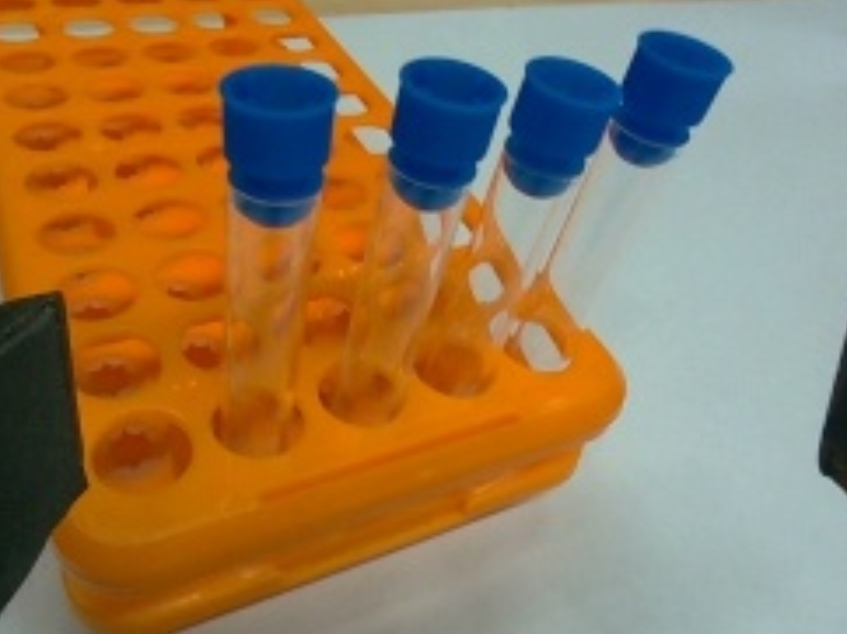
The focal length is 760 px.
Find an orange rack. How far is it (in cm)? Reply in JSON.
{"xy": [201, 530], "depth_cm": 13.4}
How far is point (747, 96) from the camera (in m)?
0.408
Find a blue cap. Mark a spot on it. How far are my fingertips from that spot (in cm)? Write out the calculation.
Where the fingertips would meet: pixel (443, 345), depth ~ 11.4 cm
Blue cap: pixel (453, 92), depth ~ 11.4 cm
Ahead = object depth - fingertip depth = 11.4 - 11.4 = 0.0 cm
Right of the fingertips ~ 0.2 cm
Down from the fingertips ~ -3.8 cm
Straight-line distance = sqrt(ahead**2 + right**2 + down**2) = sqrt(0.0**2 + 0.2**2 + (-3.8)**2) = 3.8 cm
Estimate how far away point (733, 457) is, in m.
0.223
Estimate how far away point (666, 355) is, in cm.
25.1
